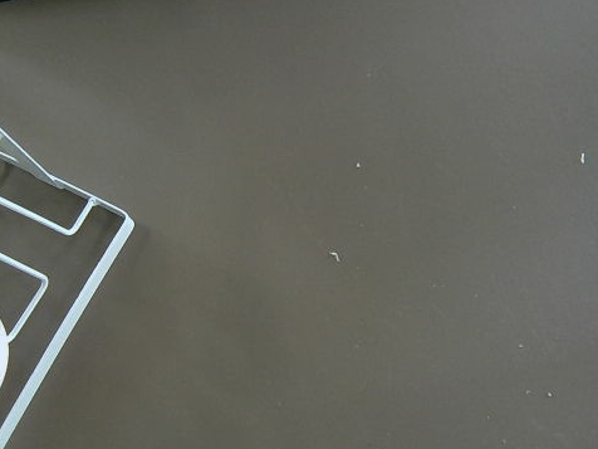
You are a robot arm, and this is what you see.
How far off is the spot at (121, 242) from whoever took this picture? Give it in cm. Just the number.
36.6

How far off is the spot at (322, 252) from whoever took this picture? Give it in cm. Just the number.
36.7

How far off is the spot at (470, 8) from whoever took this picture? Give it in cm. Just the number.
42.4

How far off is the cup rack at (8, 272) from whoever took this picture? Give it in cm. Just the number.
35.9

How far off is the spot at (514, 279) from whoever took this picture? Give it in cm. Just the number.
36.2

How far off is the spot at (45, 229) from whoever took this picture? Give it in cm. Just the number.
36.9

